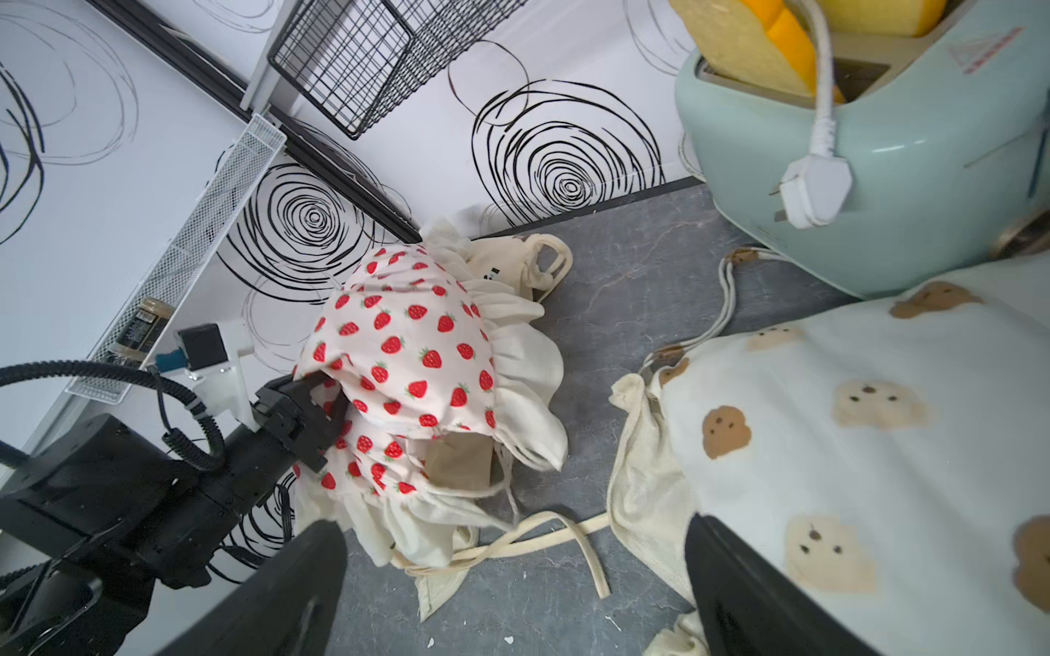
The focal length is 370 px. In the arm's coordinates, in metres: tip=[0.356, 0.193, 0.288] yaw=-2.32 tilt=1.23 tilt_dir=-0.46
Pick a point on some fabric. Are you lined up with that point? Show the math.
Fabric: at (858, 425)
Where the gripper would land if lowered straight down: (757, 603)
Offset right in the image ≈ 0.092 m
Offset up in the image ≈ 0.064 m
Image right, in the arm's axes = (cos(yaw), sin(yaw)) = (cos(-2.32), sin(-2.32)) = (-0.681, -0.732)
Image up, in the arm's axes = (-sin(yaw), cos(yaw)) = (0.732, -0.681)
Move = offset right × image right + offset up × image up = 0.092 × (-0.681, -0.732) + 0.064 × (0.732, -0.681) = (-0.016, -0.111) m
Goal = tip + move = (0.356, 0.193) + (-0.016, -0.111) = (0.340, 0.082) m
Length of the move = √((-0.016)² + (-0.111)²) = 0.112 m
Lined up (within 0.02 m)? 0.112 ≥ 0.02, so no
